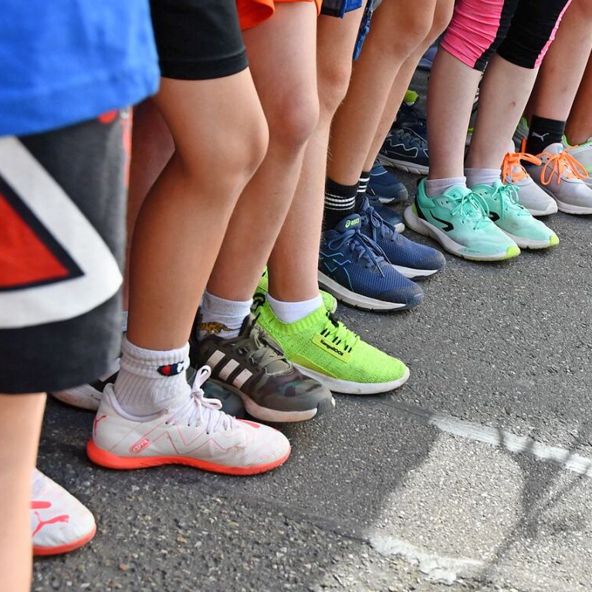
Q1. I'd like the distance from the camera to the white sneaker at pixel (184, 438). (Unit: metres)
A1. Roughly 1.46 m

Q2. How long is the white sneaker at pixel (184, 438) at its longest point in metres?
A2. Roughly 0.23 m

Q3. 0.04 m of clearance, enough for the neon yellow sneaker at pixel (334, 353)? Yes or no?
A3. No

